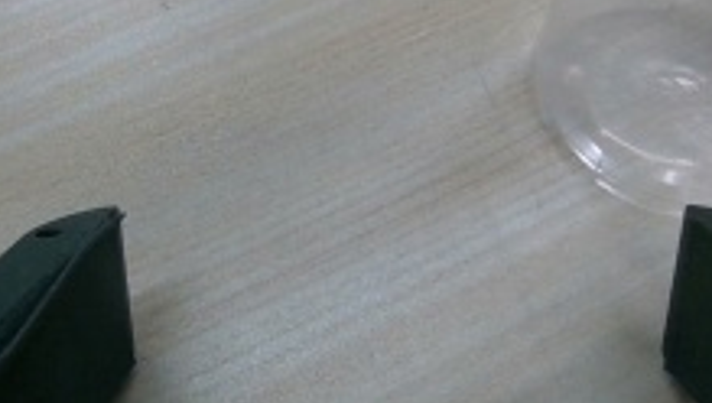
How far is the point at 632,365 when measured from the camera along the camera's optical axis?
103 mm

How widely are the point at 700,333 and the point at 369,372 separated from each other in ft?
0.14

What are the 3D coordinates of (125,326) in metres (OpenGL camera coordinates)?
(-0.030, -0.016, -0.092)

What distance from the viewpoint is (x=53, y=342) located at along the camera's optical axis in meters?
0.07

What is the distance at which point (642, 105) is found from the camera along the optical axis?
0.411 feet

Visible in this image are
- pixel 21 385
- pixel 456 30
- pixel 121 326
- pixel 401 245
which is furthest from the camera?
pixel 456 30

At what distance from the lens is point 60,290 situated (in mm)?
70

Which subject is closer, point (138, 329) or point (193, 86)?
point (138, 329)

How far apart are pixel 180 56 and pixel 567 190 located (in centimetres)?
7.2

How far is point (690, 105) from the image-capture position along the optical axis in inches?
4.96

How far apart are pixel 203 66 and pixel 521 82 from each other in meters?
0.06

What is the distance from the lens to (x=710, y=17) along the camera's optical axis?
13.6cm

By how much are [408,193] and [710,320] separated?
0.05 m

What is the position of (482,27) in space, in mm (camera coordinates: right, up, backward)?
(24, 33, -134)

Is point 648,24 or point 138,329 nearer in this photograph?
point 138,329

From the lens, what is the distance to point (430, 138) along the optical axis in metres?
0.12

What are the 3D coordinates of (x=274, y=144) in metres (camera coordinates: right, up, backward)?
(-0.014, 0.010, -0.120)

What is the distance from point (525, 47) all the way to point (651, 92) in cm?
2.4

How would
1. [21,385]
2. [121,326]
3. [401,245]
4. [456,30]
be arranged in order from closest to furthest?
[21,385]
[121,326]
[401,245]
[456,30]

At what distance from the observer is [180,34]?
132 millimetres

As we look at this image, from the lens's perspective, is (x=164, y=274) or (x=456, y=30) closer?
(x=164, y=274)

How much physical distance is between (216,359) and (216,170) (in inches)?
1.26

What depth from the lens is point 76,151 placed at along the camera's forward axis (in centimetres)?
11.9
